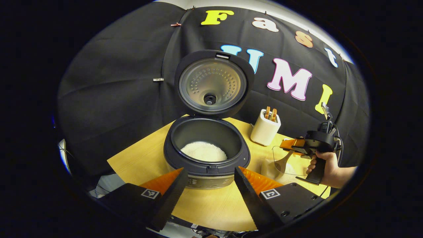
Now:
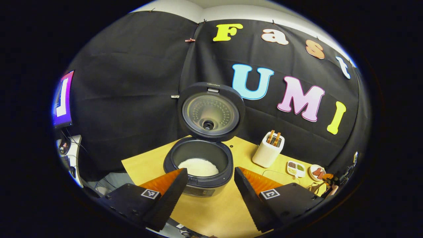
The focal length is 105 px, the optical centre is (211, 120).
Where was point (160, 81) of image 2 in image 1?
[142, 64]
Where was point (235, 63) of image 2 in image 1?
[223, 44]
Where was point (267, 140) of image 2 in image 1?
[265, 116]
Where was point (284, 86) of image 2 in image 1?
[274, 67]
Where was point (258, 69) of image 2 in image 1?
[248, 50]
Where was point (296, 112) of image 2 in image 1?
[286, 91]
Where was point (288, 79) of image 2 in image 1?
[277, 60]
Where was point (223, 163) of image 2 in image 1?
[232, 145]
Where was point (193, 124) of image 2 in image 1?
[191, 99]
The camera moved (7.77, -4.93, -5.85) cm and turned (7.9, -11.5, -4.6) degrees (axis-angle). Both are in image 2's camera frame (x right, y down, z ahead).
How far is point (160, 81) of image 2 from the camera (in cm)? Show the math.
Same point in image 1: (142, 64)
Lens distortion: too large to triangulate
Depth ≈ 77.1 cm
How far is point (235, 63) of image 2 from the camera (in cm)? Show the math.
Same point in image 1: (223, 44)
Lens distortion: too large to triangulate
Depth ≈ 74.0 cm
